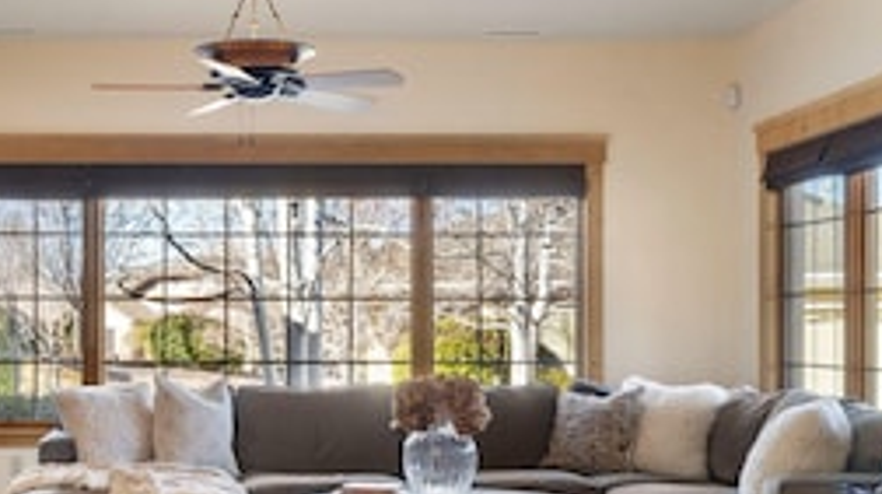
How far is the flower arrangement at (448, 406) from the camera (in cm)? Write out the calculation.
Edges: (392, 405), (490, 406)
Physical span ≈ 37.8 cm
Span in pixels = √((490 - 392)² + (406 - 405)²) = 98 px
Focal length ≈ 1430 px
Distance = focal length × physical span / span in pixels = 1430 × 37.8 / 98 = 551.6 cm
